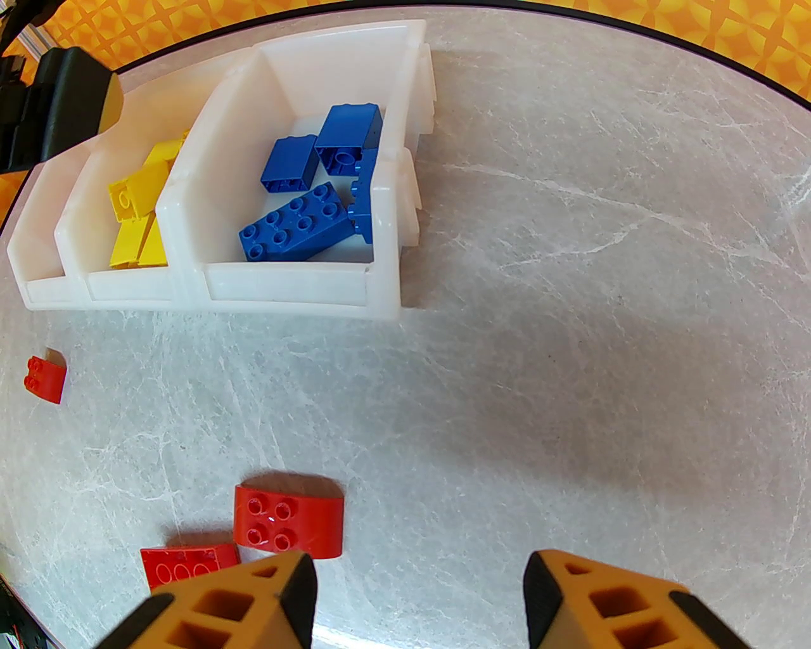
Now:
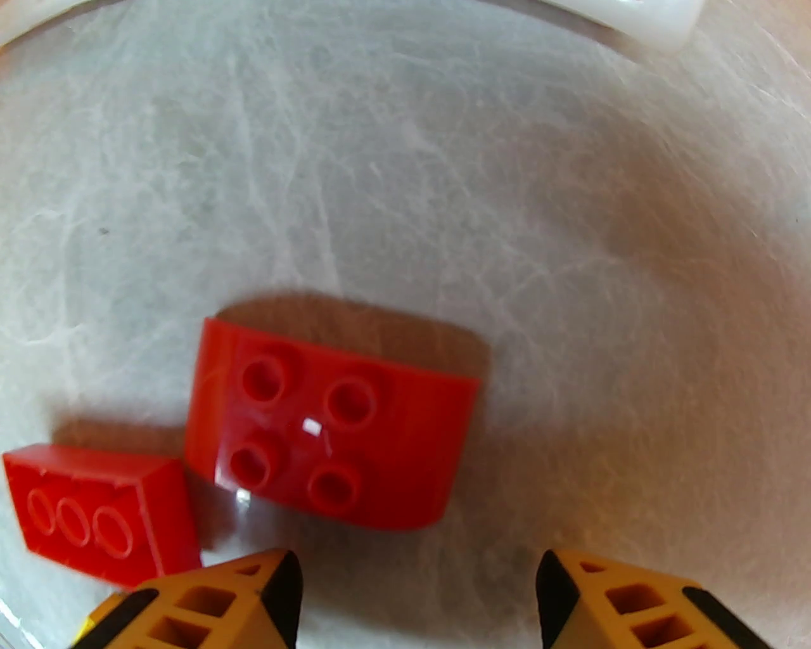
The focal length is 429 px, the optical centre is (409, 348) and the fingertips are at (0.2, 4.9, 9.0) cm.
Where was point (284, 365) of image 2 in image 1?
[261, 500]
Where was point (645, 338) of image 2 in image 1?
[422, 468]
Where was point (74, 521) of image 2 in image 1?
[183, 574]
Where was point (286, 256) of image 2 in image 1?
[263, 457]
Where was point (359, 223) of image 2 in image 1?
[288, 441]
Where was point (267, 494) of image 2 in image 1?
[261, 547]
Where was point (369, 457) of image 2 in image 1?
[292, 530]
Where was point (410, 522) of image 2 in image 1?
[321, 557]
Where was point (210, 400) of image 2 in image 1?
[239, 516]
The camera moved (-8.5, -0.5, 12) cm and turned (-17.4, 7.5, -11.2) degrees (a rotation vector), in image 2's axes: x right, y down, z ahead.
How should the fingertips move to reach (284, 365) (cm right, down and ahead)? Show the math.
Same point in image 1: (261, 500)
Lens distortion: too large to triangulate
Depth by eye ≈ 7.3 cm
Right of the camera = (x − centre x) × depth ÷ focal length = (284 − 409) × 7.3 ÷ 429 = -2.1 cm
Down from the camera = (y − centre y) × depth ÷ focal length = (365 − 348) × 7.3 ÷ 429 = 0.3 cm
Offset = (right, down, depth) − fingertips = (-2.1, 0.3, 7.3) − (0.2, 4.9, 9.0) = (-2.3, -4.6, -1.7) cm
Would the fingertips close on that exact spot? no
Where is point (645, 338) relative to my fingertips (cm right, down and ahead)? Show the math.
Same point in image 1: (422, 468)
Lens distortion: too large to triangulate
Depth by eye ≈ 9.3 cm
Right of the camera ≈ 5.8 cm
Down from the camera ≈ -0.2 cm
Offset = (right, down, depth) − fingertips = (5.8, -0.2, 9.3) − (0.2, 4.9, 9.0) = (5.6, -5.1, 0.3) cm
Would the fingertips close on that exact spot? no
